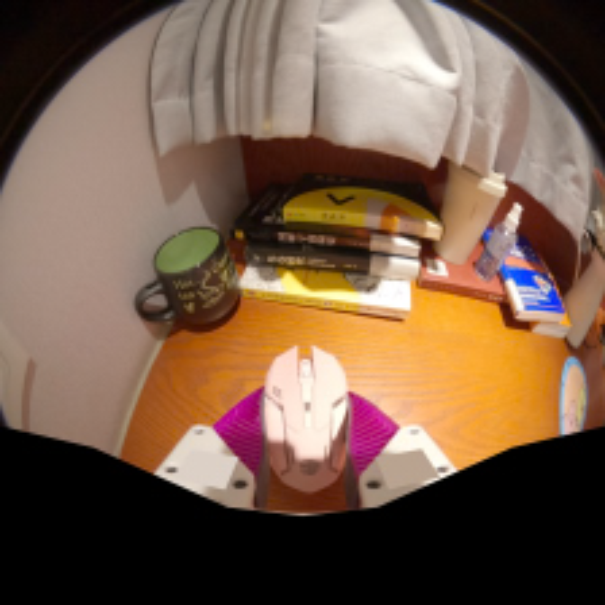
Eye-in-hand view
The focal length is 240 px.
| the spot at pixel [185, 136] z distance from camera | 19.3cm. |
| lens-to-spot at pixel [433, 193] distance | 33.8cm. |
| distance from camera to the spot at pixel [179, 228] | 26.4cm. |
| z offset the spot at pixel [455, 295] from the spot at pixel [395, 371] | 6.4cm. |
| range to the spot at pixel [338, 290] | 27.6cm. |
